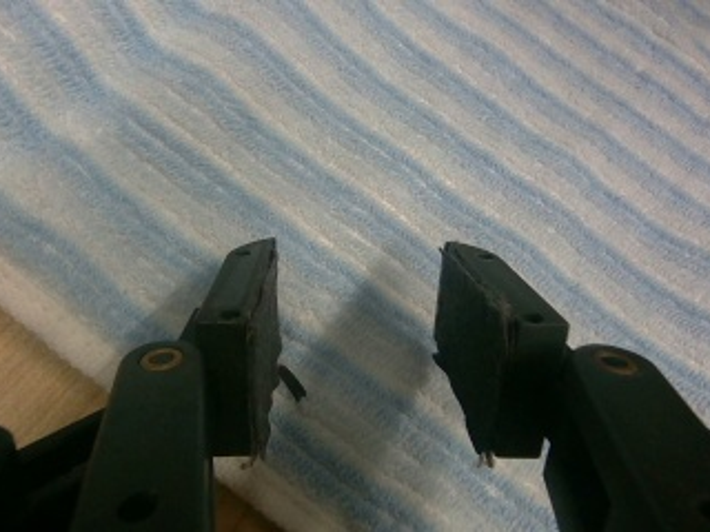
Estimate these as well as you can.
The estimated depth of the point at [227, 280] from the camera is 8.3 cm.
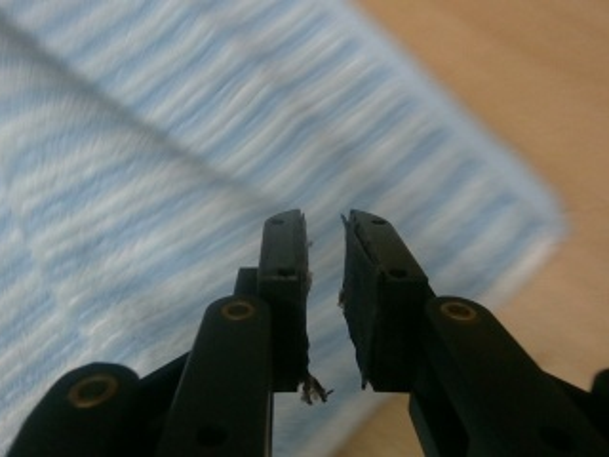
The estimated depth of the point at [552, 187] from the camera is 17.6 cm.
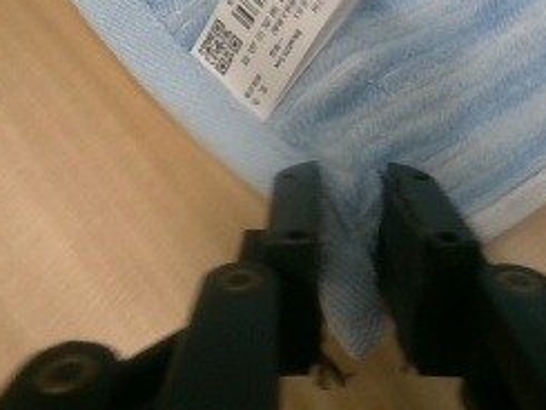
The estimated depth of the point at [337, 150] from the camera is 10.0 cm.
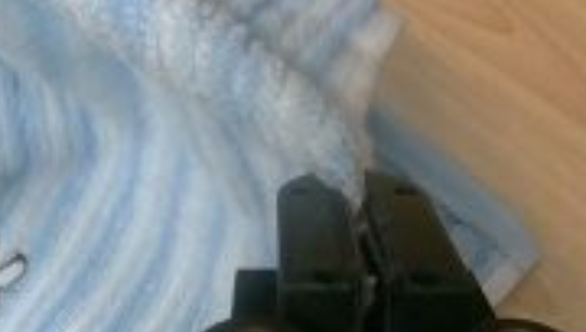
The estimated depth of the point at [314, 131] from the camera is 12.9 cm.
